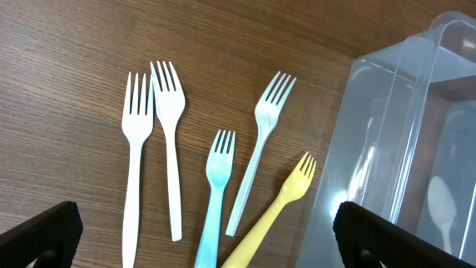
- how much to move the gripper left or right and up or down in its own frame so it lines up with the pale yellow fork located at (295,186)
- right: 3.4 inches, then down: 4.3 inches
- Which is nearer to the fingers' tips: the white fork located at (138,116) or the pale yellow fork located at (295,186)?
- the white fork
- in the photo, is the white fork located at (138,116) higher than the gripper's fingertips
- yes
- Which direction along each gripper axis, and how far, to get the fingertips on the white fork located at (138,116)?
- left: 2.5 inches, then down: 1.3 inches, then forward: 5.8 inches
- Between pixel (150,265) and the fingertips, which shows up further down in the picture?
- pixel (150,265)
